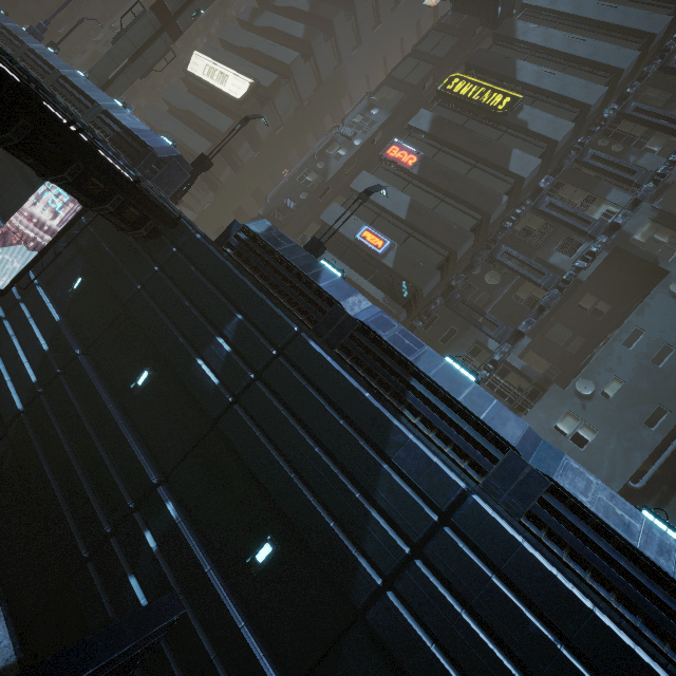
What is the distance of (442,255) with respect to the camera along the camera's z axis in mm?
20047

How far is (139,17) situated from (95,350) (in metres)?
26.3

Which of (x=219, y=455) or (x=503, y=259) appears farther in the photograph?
(x=503, y=259)

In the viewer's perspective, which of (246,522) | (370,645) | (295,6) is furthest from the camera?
(295,6)

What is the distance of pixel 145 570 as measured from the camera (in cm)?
900

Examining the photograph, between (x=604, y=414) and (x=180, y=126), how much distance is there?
42.1m

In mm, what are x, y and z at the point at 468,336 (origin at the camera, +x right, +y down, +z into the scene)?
(8069, -98, 20906)

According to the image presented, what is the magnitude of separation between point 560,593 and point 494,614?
52.3 inches

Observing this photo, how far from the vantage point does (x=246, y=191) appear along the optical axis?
37.4 meters

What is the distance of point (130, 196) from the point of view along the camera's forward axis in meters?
11.1

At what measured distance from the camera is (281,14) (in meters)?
35.9

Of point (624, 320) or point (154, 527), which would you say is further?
point (624, 320)

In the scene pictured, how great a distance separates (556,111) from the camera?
20.9 meters

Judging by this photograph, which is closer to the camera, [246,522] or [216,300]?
[246,522]

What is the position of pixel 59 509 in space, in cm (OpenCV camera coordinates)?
(-849, 524, 1031)

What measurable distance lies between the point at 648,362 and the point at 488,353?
305 inches

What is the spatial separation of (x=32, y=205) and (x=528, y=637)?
23.9 m

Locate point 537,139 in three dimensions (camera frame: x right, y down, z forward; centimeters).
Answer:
(1219, -1212, 2069)

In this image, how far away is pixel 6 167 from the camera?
17812mm

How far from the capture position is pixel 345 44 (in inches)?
1363

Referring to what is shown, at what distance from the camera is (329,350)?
9.91m

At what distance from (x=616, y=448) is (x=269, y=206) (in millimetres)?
26916

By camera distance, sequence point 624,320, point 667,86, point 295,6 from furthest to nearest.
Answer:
point 295,6 → point 667,86 → point 624,320
